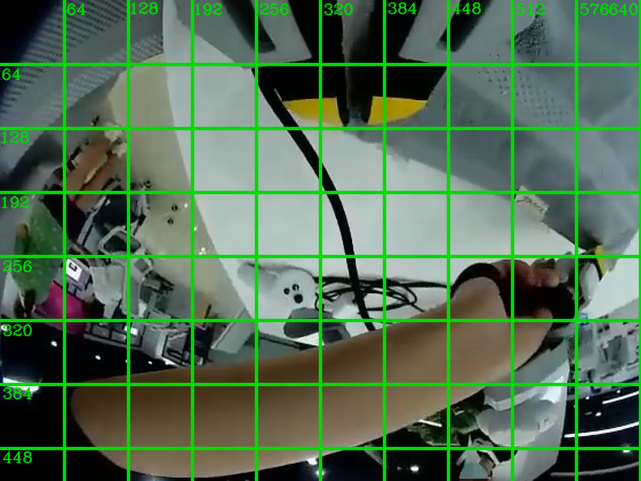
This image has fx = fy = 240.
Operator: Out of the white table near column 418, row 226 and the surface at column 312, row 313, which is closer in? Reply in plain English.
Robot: Closer: the white table near column 418, row 226
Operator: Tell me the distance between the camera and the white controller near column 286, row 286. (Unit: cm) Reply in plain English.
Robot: Its depth is about 37.5 cm.
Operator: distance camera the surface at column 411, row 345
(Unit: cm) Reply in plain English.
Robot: The surface at column 411, row 345 sits about 9.1 cm away.
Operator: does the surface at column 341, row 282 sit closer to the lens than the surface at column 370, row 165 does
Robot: No.
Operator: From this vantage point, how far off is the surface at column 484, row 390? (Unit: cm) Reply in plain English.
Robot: Its depth is about 11.5 cm.
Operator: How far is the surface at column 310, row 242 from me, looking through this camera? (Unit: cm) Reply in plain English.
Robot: Its depth is about 30.4 cm.
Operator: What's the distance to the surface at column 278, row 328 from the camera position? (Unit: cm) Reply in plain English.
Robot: I'd estimate 109.3 cm.
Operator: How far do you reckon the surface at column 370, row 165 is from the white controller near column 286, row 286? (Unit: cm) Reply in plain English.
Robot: It's about 25.3 cm.
